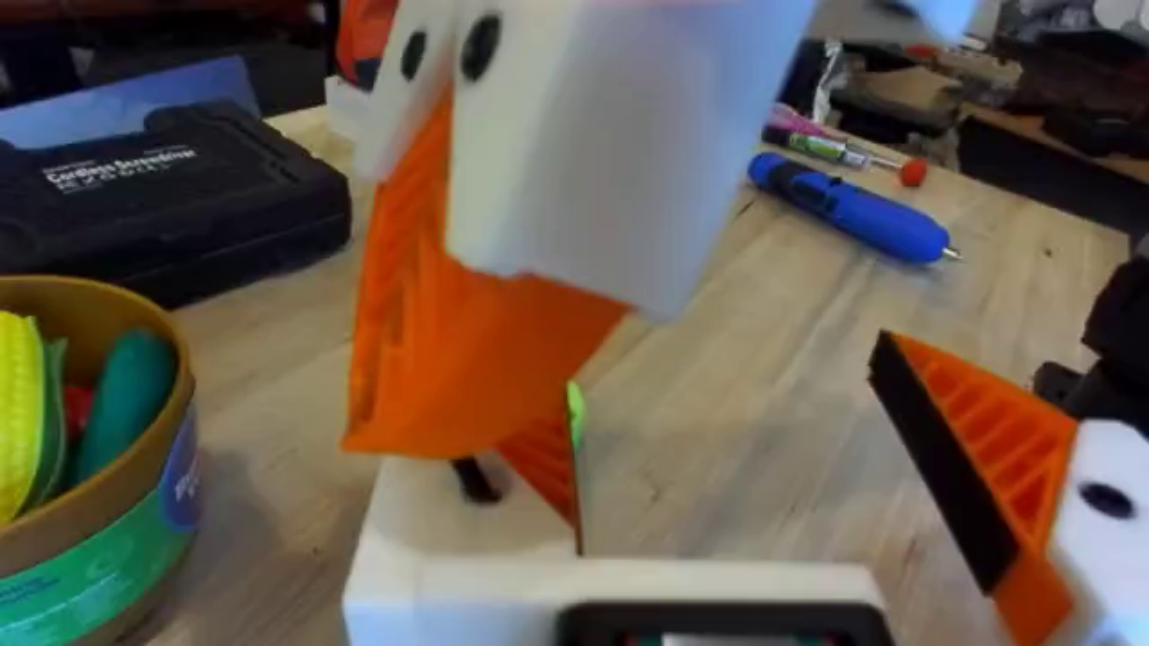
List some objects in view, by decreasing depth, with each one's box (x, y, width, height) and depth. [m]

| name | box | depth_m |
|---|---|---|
| blue electric screwdriver | [749, 153, 211, 111] | 0.595 |
| brown bowl | [0, 276, 194, 368] | 0.275 |
| green toy vegetable | [68, 328, 108, 158] | 0.245 |

